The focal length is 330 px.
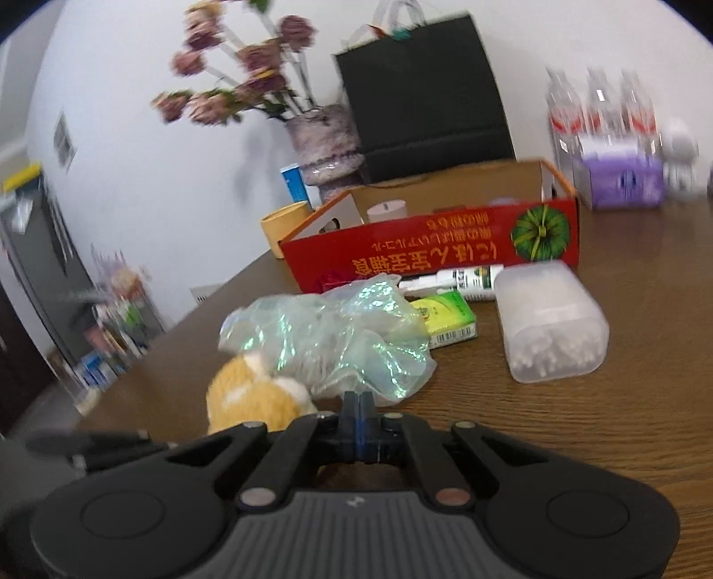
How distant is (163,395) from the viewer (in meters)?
0.313

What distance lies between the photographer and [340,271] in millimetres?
374

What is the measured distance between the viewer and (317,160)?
570 millimetres

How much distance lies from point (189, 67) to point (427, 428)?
28.21 inches

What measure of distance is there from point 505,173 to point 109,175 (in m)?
1.608

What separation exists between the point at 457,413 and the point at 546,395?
2.21 inches

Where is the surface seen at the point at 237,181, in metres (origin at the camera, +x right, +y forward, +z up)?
(-0.340, 0.843, 0.398)

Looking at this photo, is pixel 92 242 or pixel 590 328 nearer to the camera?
pixel 590 328

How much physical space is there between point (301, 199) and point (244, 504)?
70.0 cm

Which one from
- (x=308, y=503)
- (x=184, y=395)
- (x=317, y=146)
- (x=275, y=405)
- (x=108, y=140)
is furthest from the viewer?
(x=108, y=140)

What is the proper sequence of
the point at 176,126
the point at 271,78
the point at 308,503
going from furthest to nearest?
1. the point at 176,126
2. the point at 271,78
3. the point at 308,503

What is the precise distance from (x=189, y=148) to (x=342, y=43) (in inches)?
23.76

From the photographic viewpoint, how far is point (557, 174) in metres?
0.302

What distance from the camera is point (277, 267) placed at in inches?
21.32

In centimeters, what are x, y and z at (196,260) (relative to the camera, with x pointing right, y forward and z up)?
(-61.6, 115.6, 23.6)

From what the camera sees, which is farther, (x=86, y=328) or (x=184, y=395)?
(x=86, y=328)

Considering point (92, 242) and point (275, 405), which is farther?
point (92, 242)

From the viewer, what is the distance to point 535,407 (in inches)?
6.68

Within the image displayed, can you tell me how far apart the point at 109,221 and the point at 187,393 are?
5.436 feet

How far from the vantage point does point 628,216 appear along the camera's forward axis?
319 millimetres

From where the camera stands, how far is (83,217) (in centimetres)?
148.8

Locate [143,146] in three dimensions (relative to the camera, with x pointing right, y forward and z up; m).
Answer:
(-0.792, 0.916, 0.650)

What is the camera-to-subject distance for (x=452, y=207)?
0.494 metres
